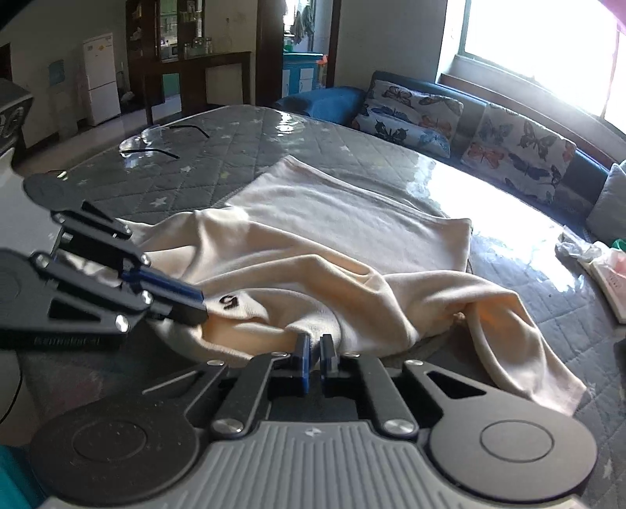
(1) depth of the point at (509, 210)
(Unit: metres)
Solution: 0.406m from the camera.
(2) How far does the point at (303, 173) lie from the point of view of this shot? (Unit: metres)
Solution: It's about 0.404m away.
(3) Quick one: depth of the sweatshirt @ (352, 219)? (Unit: metres)
Solution: Estimated at 0.339m.
(4) Can you tell if the point at (267, 178) is closer to the camera than the point at (317, 416)?
Solution: No
(5) What's the spatial distance between the point at (296, 59) and the sweatshirt @ (352, 219)? (Unit: metres)
Solution: 3.397m
